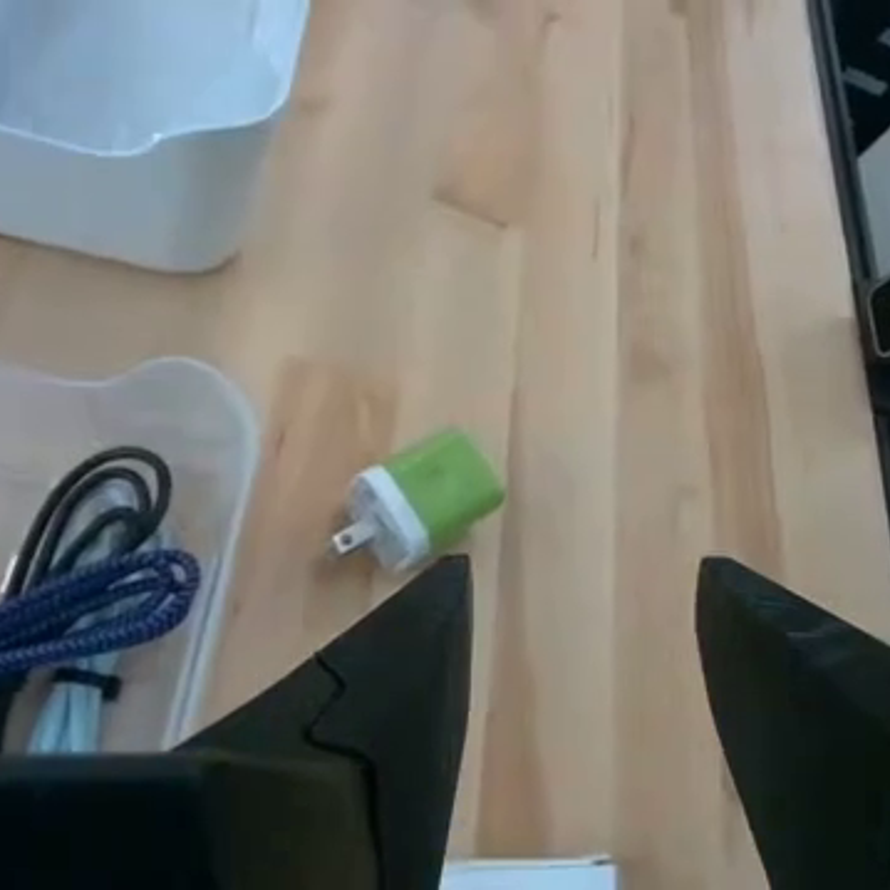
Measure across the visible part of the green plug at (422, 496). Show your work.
Actual span ≈ 5.5 cm
Opposite edges: (345, 554), (482, 452)
Span in the image = √((482 − 345)² + (554 − 452)²) = 171 px
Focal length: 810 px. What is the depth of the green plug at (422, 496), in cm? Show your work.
Depth = focal length × actual span ÷ span in the image = 810 × 5.5 ÷ 171 = 26.1 cm
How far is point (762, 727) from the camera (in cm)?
8.4
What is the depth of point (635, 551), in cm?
30.7
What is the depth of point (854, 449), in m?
0.38
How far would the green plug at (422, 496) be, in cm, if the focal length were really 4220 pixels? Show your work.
Depth = focal length × actual span ÷ span in the image = 4220 × 5.5 ÷ 171 = 135.7 cm
